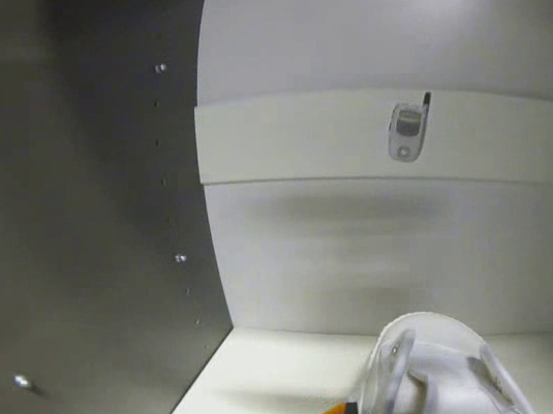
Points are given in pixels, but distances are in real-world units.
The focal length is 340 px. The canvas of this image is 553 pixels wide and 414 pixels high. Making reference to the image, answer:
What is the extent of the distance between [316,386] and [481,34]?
1.094ft

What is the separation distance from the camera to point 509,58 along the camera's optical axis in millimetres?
186

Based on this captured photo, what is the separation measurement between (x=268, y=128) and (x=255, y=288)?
0.161 metres

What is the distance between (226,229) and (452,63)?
237mm

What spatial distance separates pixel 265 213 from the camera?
0.913 feet

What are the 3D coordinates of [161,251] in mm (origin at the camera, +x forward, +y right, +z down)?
(232, -83, 33)

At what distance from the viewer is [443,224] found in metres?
0.233

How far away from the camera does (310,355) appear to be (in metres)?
0.264

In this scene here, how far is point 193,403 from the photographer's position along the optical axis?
21.7cm

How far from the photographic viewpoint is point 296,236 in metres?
0.276

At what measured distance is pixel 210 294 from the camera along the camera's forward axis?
11.52 inches

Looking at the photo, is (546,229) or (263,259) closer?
(546,229)

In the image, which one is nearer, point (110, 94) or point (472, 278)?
point (110, 94)

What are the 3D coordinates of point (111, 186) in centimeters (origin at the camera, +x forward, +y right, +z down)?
(18.6, -10.0, -1.8)

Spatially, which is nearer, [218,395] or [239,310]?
[218,395]

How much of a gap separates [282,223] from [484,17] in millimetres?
251

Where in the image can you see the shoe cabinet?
(60, 235)

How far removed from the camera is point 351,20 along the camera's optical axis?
0.716ft
